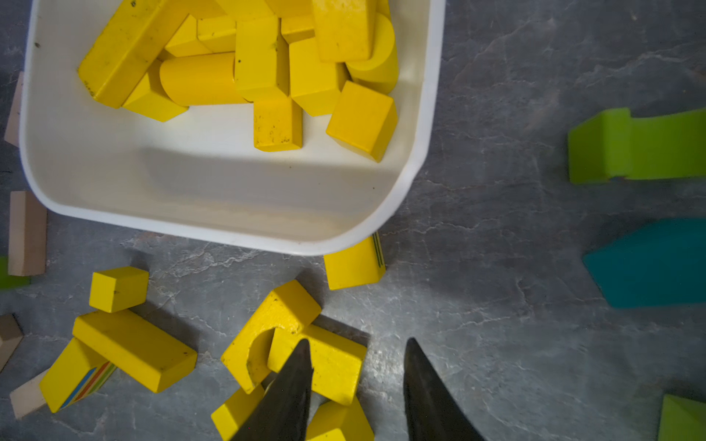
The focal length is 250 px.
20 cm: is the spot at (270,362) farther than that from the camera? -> No.
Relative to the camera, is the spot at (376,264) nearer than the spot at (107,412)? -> Yes.
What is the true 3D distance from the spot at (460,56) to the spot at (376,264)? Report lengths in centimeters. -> Approximately 12.9 cm.
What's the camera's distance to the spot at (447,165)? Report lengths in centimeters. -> Close to 15.3 cm.
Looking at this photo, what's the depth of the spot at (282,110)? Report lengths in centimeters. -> Around 16.0 cm.
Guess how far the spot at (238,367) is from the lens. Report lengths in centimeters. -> About 15.3 cm from the camera.
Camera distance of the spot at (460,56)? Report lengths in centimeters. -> Depth: 15.3 cm.
